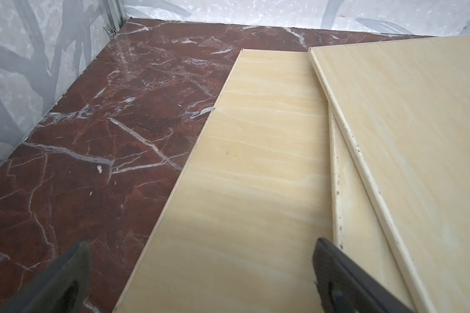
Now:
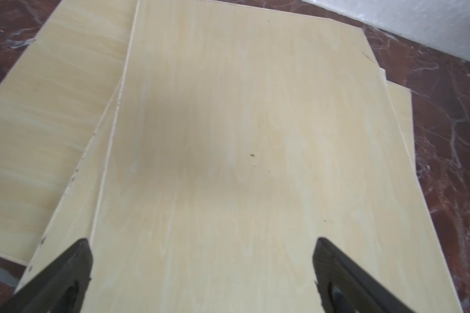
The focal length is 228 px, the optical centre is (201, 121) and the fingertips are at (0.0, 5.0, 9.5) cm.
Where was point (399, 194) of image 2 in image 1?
out of view
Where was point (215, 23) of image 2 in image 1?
[419, 56]
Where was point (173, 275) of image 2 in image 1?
out of view
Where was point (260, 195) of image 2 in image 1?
out of view
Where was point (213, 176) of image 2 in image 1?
out of view
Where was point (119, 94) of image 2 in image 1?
[350, 139]
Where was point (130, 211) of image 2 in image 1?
out of view
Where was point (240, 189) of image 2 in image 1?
out of view
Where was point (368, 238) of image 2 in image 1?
out of view
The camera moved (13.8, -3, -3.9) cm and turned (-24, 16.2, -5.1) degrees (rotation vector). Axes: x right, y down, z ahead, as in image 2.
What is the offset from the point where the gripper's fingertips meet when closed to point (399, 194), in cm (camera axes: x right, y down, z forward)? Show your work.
In image 1: out of view, so can't triangulate
Depth ≈ 22.3 cm
Right of the camera ≈ 19.4 cm
Down from the camera ≈ 6.7 cm
Offset = (right, down, depth) - fingertips = (19.4, 6.7, 22.3) - (0.0, 5.0, 9.5) = (19.4, 1.7, 12.8) cm
Between the fingers? no
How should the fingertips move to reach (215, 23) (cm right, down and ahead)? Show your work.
In image 1: (419, 56)
Lens distortion: small
With the camera's turn undone = (419, 56) rotated by (24, -16.2, 5.1) degrees = (355, -21)
Shift in x = 355 - 215 = 140 px
Pixels from centre = 355 - 201 = 154 px
Depth = (focal length * move right - pixels from centre * move ahead) / shift = (228 * 13.8 - 154 * (-3.9)) / 140 = (3146.4 - (-600.6)) / 140 = 3747 / 140 = 26.8 cm
Right of the camera ≈ 1.7 cm
Down from the camera ≈ -10.8 cm
Offset = (right, down, depth) - fingertips = (1.7, -10.8, 26.8) - (0.0, 5.0, 9.5) = (1.7, -15.8, 17.3) cm
Between the fingers? no
